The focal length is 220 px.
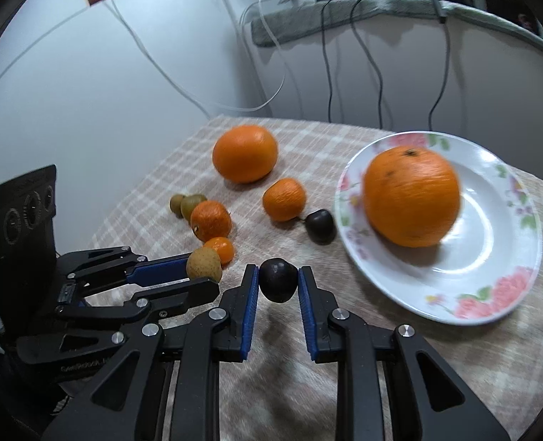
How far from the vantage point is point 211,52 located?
38.0 cm

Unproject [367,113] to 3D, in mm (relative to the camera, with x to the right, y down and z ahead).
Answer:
(209, -234, 406)

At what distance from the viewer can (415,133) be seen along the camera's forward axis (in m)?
0.168

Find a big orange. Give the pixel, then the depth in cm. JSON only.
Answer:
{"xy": [411, 195], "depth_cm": 10.2}

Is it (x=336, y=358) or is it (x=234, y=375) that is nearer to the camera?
(x=336, y=358)

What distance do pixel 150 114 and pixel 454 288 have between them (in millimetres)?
497

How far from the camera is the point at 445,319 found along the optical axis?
0.075 meters

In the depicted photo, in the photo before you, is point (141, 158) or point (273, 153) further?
point (141, 158)

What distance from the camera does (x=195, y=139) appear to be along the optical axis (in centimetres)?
40.0

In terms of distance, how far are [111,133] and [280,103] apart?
425 mm

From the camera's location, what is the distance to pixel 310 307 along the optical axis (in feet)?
0.280

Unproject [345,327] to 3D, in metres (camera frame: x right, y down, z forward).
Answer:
(0.027, 0.039, 0.071)

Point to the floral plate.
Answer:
(488, 277)

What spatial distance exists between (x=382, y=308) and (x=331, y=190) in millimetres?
120

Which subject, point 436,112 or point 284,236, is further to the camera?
point 436,112

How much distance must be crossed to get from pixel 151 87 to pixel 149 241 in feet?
1.008

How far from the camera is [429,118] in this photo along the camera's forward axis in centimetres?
31.4

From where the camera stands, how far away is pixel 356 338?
6.4 cm

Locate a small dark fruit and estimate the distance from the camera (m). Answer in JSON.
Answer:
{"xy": [278, 285], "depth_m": 0.116}

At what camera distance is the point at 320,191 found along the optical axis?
0.682ft
